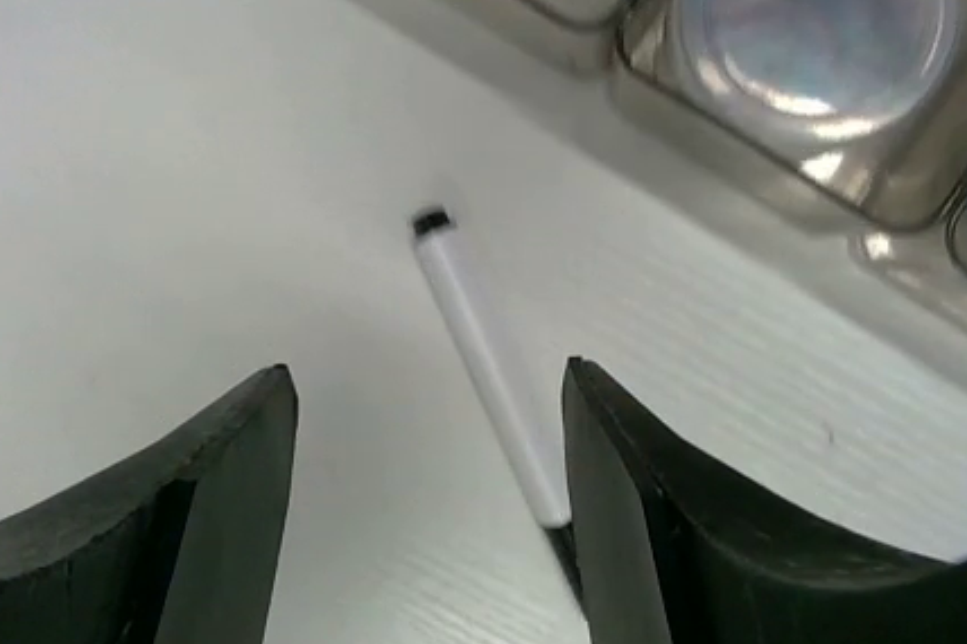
Query: I need to center on the black-capped pen near x=486, y=385. Shift left or right?
[A] left
[B] right
Result: [B] right
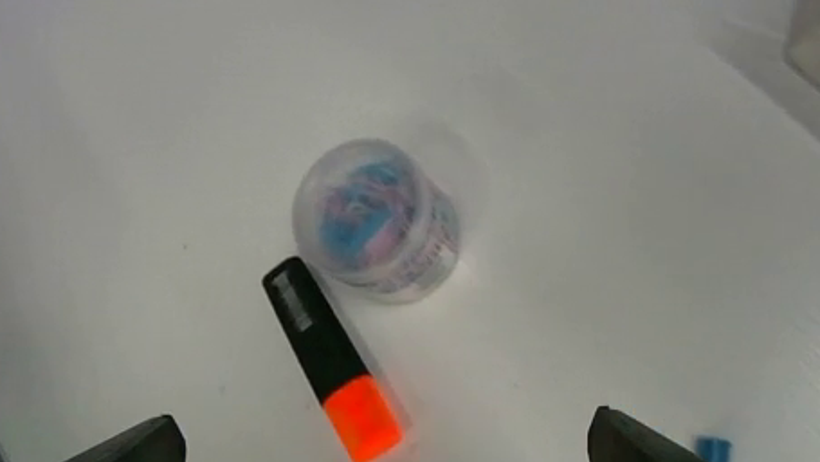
Query: I need to center on the orange-tipped highlighter near x=330, y=365. Shift left or right?
[A] left
[B] right
Result: [A] left
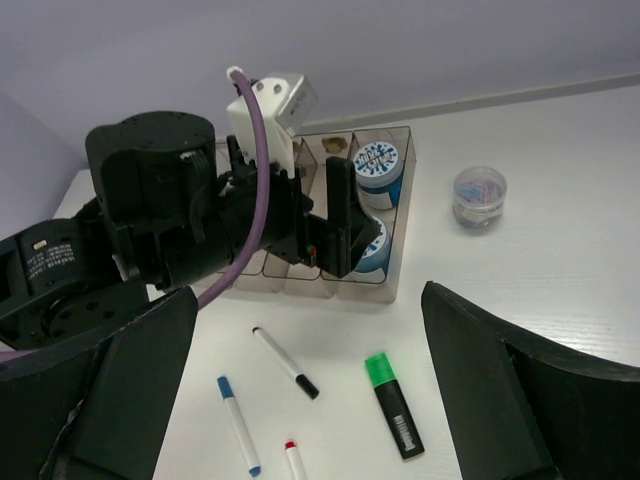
Query: I need to center on the green highlighter. Shift left or right?
[A] right
[B] left
Result: [A] right
